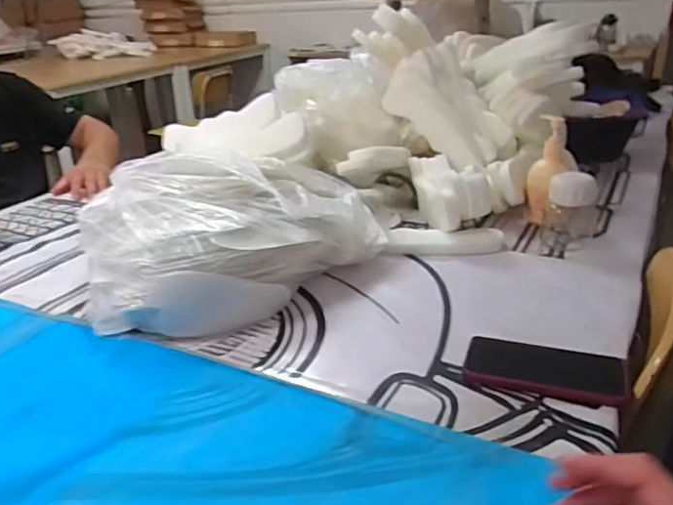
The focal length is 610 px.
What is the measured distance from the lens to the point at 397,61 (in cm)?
125.5

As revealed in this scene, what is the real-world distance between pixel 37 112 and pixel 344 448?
136.5 cm

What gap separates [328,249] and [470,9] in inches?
42.16

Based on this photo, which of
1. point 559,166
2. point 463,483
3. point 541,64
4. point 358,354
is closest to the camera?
point 463,483

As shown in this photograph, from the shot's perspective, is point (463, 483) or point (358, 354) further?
point (358, 354)

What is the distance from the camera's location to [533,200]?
1.015 meters

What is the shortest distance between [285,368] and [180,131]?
2.226 ft

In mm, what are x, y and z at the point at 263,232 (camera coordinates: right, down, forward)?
(-99, -25, 819)

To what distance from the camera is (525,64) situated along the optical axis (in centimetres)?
112.6

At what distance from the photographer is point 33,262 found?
0.996m

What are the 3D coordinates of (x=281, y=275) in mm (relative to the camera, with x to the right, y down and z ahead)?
(-76, 33, 838)

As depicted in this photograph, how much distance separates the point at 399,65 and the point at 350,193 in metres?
0.375

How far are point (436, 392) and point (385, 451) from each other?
11.6 cm

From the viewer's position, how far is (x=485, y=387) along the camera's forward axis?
0.660m

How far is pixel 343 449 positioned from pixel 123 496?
8.00 inches

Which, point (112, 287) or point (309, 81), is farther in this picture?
point (309, 81)

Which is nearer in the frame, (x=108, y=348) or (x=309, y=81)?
(x=108, y=348)

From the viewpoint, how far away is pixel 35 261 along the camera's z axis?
99.7 centimetres

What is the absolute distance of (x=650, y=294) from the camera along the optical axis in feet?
2.691

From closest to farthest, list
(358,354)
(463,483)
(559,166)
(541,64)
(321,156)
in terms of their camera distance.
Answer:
(463,483) → (358,354) → (559,166) → (541,64) → (321,156)

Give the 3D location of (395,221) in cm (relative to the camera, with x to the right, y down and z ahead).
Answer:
(9.4, -4.9, 97.9)

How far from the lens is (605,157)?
4.266 feet

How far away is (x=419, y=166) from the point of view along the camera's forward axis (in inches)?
44.65
